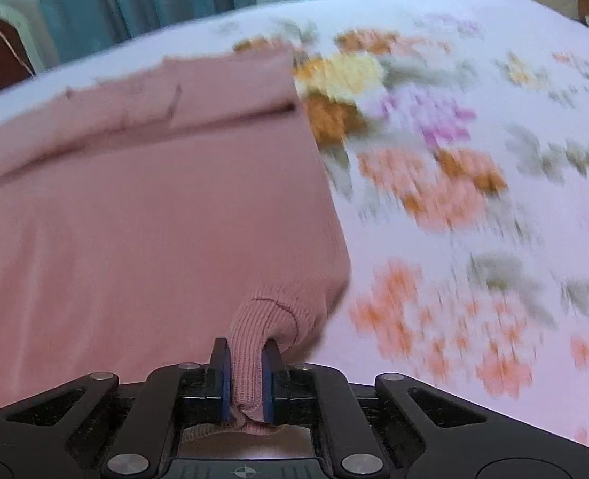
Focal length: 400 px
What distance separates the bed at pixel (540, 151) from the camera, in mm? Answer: 302 mm
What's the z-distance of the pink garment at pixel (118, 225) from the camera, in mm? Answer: 283 mm
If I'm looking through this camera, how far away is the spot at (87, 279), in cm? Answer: 24.6 cm
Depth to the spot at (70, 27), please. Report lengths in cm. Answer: 122.3 cm
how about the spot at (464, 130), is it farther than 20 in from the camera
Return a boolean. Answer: false
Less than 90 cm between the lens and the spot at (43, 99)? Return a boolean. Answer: true
